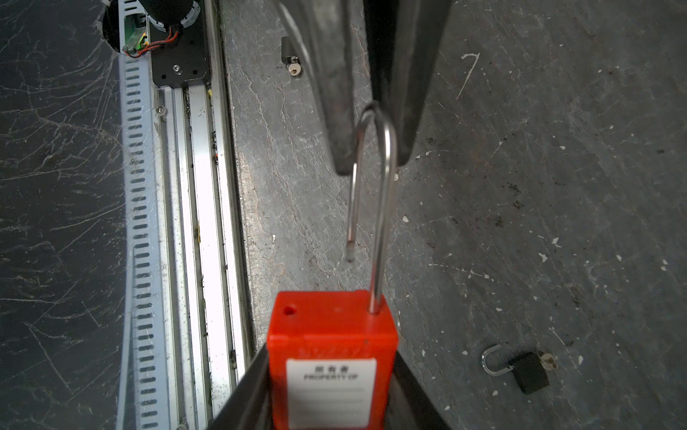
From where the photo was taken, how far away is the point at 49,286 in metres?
0.283

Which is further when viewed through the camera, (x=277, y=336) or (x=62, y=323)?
(x=62, y=323)

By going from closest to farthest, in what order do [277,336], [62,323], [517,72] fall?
[277,336] → [62,323] → [517,72]

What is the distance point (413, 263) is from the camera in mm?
288

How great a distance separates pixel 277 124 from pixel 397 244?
205mm

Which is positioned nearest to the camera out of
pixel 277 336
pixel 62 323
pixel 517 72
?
pixel 277 336

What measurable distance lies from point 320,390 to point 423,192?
0.268m

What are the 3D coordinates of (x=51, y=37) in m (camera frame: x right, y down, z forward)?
(-0.369, -0.223, 0.322)

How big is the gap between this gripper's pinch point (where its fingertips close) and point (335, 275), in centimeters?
19.3

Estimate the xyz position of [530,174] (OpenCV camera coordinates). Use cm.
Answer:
(25.2, -4.6, 30.0)

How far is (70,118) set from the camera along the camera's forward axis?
1.011 ft

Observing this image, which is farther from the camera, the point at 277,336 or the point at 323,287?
the point at 323,287

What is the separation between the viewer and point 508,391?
0.271m

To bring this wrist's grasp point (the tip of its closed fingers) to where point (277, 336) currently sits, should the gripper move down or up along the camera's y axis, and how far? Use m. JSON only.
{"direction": "up", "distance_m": 0.021}

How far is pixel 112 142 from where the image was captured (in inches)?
11.97

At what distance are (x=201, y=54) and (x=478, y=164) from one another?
1.233 ft

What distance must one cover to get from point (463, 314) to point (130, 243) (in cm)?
40.2

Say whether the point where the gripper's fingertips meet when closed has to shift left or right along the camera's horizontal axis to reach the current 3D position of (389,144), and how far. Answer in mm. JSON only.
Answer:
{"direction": "right", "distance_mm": 17}

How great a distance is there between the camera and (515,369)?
0.265 metres

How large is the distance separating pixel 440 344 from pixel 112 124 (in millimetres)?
473

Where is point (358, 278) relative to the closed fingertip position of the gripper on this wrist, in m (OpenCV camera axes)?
(0.037, 0.021, 0.191)

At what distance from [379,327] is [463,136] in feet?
1.024

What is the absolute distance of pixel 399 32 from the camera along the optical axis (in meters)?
0.054

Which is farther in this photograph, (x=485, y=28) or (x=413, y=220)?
(x=485, y=28)

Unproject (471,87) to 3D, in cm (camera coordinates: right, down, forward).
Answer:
(18.7, -15.5, 31.4)

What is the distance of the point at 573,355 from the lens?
275mm

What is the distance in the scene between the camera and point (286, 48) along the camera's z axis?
30.9 centimetres
